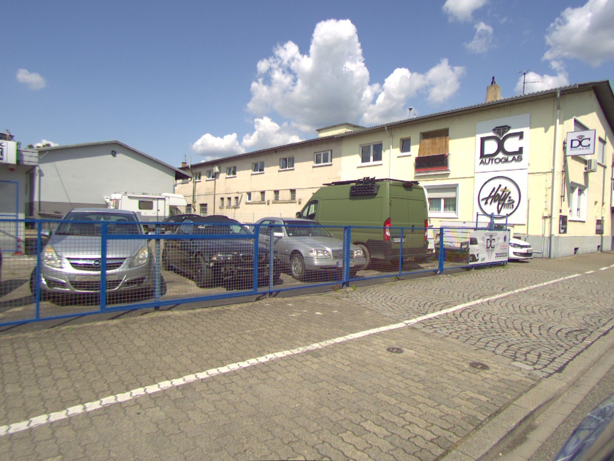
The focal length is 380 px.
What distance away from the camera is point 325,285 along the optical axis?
8.09 metres

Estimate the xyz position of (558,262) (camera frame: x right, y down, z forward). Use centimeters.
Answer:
(996, 121, 1553)

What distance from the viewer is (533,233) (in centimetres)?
1811

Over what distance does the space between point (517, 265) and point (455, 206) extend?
8.30 meters

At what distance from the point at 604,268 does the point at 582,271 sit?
199cm

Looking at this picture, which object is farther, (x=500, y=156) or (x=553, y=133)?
(x=500, y=156)

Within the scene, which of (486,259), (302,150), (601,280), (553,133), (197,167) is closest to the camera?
(601,280)

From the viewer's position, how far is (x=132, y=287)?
550 cm

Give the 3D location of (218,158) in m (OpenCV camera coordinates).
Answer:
(-9.10, -7.06, 38.48)

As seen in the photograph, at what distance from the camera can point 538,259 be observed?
16.5 meters

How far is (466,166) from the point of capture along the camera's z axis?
20.4m

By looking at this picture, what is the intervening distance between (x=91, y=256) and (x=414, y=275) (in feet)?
25.6

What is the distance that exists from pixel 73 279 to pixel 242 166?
31.9 metres

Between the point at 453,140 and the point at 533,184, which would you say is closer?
the point at 533,184

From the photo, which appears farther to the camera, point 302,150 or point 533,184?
point 302,150

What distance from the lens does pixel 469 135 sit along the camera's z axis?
20.3 meters

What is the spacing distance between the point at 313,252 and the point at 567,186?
15.5m

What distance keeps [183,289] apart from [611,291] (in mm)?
9522

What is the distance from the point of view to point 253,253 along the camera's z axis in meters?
6.26

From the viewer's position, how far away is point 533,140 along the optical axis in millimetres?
18103

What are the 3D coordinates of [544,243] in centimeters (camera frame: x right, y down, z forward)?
(1079, 56, 1773)

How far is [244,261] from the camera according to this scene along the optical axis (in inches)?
285

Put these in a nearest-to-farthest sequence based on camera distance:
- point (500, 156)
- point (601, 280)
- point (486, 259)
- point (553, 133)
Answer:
point (601, 280)
point (486, 259)
point (553, 133)
point (500, 156)
